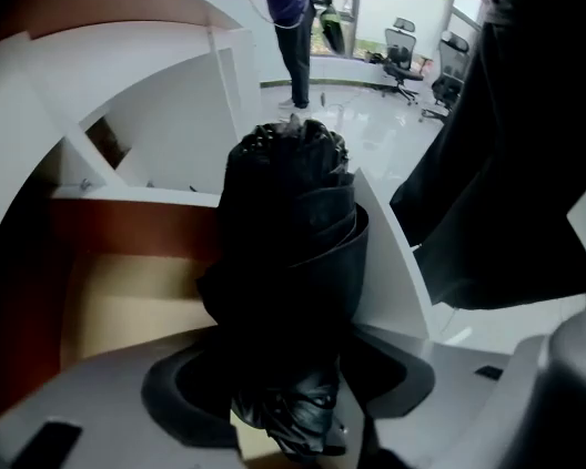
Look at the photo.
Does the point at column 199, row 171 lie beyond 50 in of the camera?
no
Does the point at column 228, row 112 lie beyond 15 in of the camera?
yes
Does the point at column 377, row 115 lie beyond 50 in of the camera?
yes
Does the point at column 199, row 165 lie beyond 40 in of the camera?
no
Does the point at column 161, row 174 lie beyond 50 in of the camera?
no
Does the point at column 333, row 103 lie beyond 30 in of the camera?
yes
